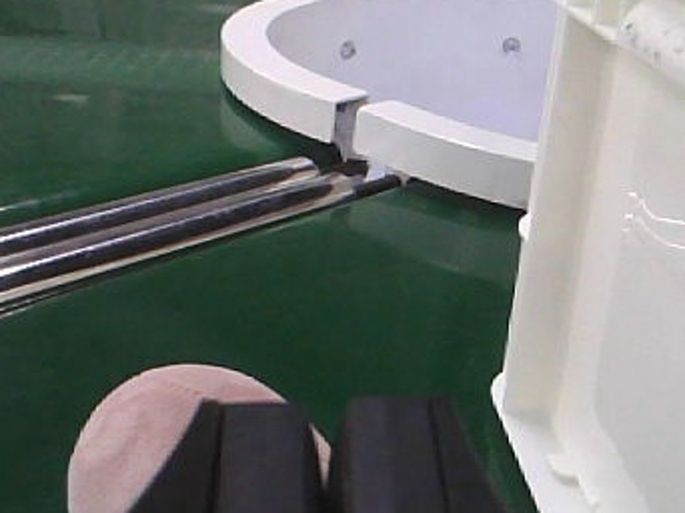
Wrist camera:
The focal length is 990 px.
depth at the pink ball at [139, 449]: 310 mm
the point at [237, 387] compared to the point at [423, 77], nearer: the point at [237, 387]
depth to the point at [305, 199]: 623 mm
Euclidean the pink ball at [139, 449]–the point at [633, 39]: 201 mm
more distant of the point at [451, 481] / the point at [633, 39]: the point at [633, 39]
real distance the point at [525, 479] to the point at [305, 199]: 291 mm
